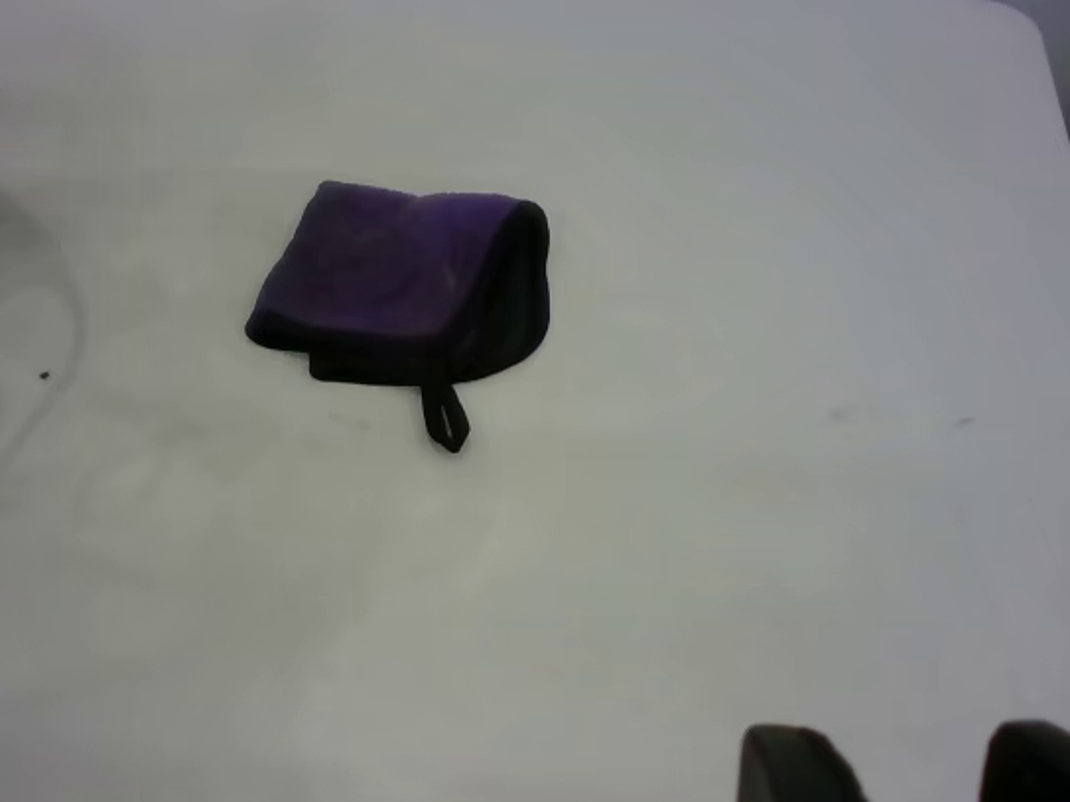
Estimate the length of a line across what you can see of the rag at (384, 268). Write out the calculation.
True size ≈ 13.6 cm
Opposite edges: (299, 221), (532, 350)
Size in pixels = √((532 − 299)² + (350 − 221)²) = 266 px
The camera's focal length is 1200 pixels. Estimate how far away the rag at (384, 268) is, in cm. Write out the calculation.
Depth = focal length × true size / size in pixels = 1200 × 13.6 / 266 = 61.4 cm
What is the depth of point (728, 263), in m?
0.598
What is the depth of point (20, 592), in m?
0.510
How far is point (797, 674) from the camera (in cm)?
49.0
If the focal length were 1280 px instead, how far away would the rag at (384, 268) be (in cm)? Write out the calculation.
Depth = focal length × true size / size in pixels = 1280 × 13.6 / 266 = 65.4 cm
